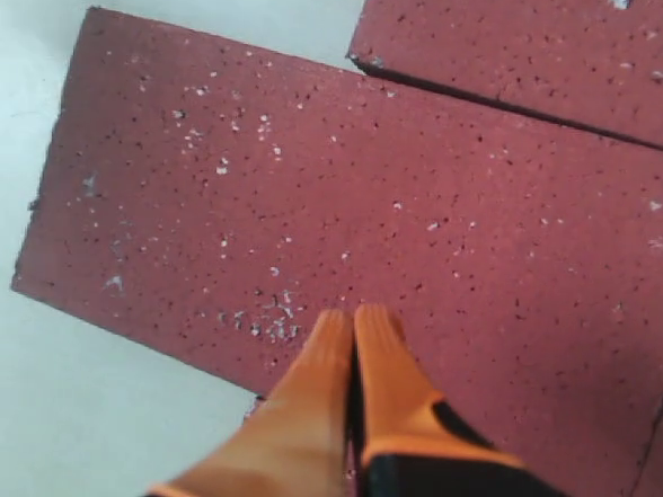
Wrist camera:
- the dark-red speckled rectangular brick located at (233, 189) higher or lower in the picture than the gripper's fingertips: higher
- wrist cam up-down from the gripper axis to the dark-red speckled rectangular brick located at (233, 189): up 0.6 centimetres
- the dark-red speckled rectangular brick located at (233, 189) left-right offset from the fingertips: left 4.4 centimetres
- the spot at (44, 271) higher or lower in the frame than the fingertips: higher
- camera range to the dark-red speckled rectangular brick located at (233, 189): 20.2 centimetres
